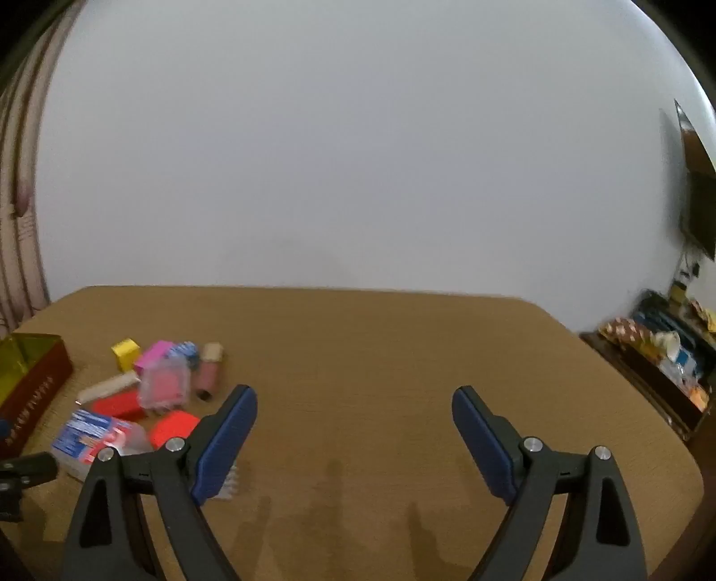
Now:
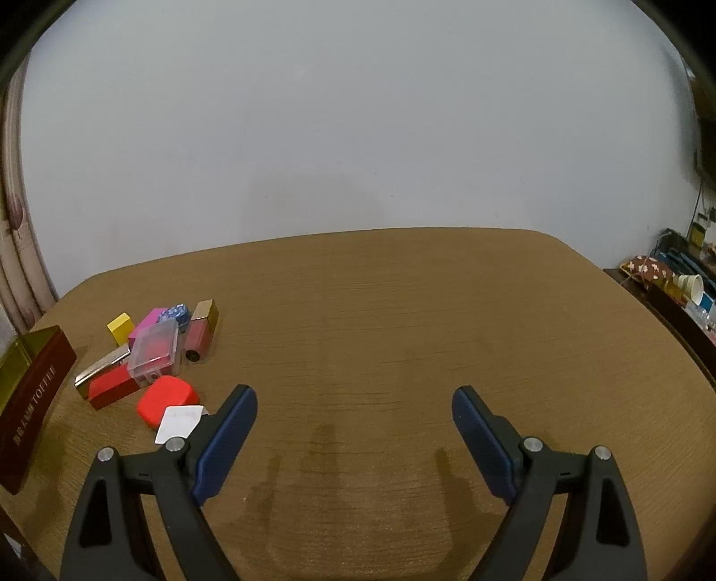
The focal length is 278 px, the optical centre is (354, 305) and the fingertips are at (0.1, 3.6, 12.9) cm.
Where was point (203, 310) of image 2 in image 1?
[212, 352]
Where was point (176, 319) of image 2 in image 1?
[187, 358]
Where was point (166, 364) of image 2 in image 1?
[177, 400]
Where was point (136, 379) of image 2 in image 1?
[146, 409]
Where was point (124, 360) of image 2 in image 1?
[132, 388]
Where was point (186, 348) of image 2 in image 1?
[197, 387]
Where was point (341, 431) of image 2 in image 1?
[336, 461]
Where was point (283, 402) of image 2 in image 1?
[283, 430]
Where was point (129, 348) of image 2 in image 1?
[137, 377]
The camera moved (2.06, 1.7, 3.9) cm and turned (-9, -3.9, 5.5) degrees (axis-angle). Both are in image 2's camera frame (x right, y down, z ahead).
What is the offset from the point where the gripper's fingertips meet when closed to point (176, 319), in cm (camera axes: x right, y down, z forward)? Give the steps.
In image 1: (187, 358)
Lens distortion: too large to triangulate
Depth ≈ 25.1 cm
Right of the camera ≈ -18.8 cm
Down from the camera ≈ 1.4 cm
Offset = (right, down, depth) − fingertips = (-18.8, 1.4, 25.1) − (0.1, 3.6, 12.9) = (-18.9, -2.2, 12.2) cm
Is that point where the fingertips would close? no
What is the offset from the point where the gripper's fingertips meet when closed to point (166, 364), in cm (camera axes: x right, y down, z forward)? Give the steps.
In image 1: (177, 400)
Lens distortion: too large to triangulate
Depth ≈ 19.8 cm
Right of the camera ≈ -16.4 cm
Down from the camera ≈ 5.1 cm
Offset = (right, down, depth) − fingertips = (-16.4, 5.1, 19.8) − (0.1, 3.6, 12.9) = (-16.5, 1.5, 6.9) cm
Is that point where the fingertips would close? no
